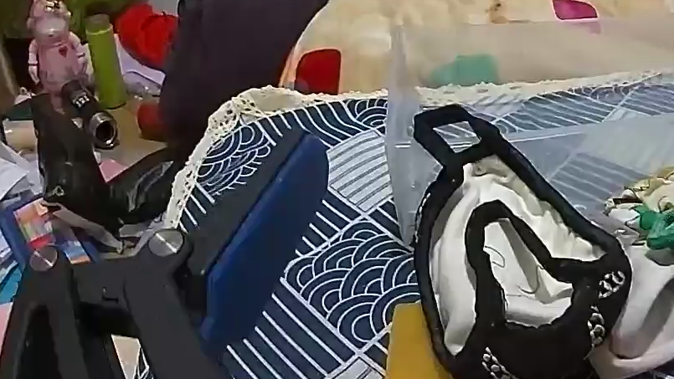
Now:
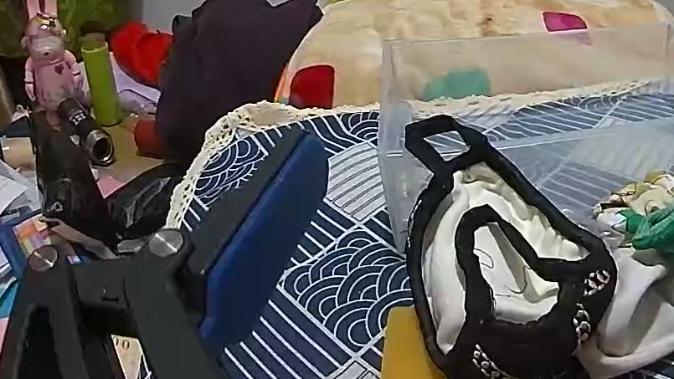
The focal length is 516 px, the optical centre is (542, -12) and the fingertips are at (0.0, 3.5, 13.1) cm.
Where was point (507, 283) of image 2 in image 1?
[518, 283]
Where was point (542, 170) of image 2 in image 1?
[553, 162]
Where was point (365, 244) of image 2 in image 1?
[370, 236]
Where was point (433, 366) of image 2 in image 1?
[439, 367]
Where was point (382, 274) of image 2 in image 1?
[387, 268]
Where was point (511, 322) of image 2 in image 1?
[523, 325]
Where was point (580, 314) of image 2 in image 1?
[594, 317]
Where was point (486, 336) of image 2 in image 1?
[497, 339]
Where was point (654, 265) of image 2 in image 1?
[669, 265]
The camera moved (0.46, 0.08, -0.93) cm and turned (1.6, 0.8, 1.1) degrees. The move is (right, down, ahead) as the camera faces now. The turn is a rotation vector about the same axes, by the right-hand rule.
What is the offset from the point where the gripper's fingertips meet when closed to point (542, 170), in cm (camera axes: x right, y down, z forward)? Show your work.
Same point in image 1: (553, 162)
Lens distortion: small
Without the rotation = (553, 162) rotated by (-1.6, -0.8, -1.1) degrees = (549, 178)
Disparity in y = 178 − 170 = 8 px, too small to triangulate
Estimated depth ≈ 28.6 cm
Right of the camera ≈ 0.0 cm
Down from the camera ≈ 10.6 cm
Offset = (right, down, depth) − fingertips = (0.0, 10.6, 28.6) − (0.0, 3.5, 13.1) = (0.0, 7.1, 15.5) cm
Is that point where the fingertips would close? no
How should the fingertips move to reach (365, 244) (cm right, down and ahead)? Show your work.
Same point in image 1: (370, 236)
Lens distortion: too large to triangulate
Estimated depth ≈ 28.0 cm
Right of the camera ≈ -11.1 cm
Down from the camera ≈ 16.0 cm
Offset = (right, down, depth) − fingertips = (-11.1, 16.0, 28.0) − (0.0, 3.5, 13.1) = (-11.1, 12.5, 14.9) cm
Is that point where the fingertips would close? no
